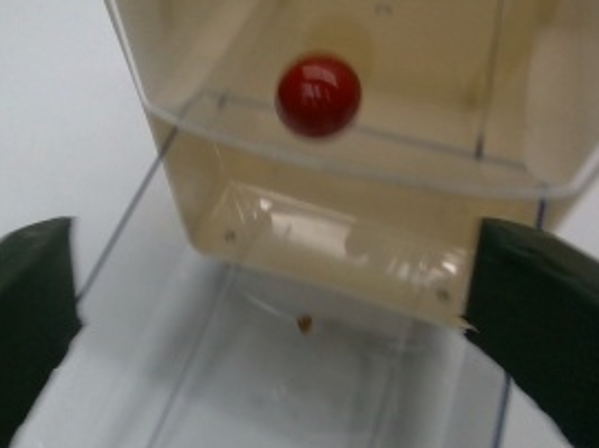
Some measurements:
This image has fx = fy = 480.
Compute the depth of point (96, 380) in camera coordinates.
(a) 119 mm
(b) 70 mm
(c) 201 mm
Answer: c
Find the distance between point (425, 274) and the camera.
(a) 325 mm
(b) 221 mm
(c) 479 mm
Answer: b
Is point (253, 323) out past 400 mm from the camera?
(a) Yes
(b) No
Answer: b
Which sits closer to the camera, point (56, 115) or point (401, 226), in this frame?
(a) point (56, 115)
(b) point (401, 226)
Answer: b
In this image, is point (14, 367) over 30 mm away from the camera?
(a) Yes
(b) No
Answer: a
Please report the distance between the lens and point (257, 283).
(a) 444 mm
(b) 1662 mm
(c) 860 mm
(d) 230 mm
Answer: d
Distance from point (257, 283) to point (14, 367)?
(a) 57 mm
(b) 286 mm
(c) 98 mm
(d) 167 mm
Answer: d
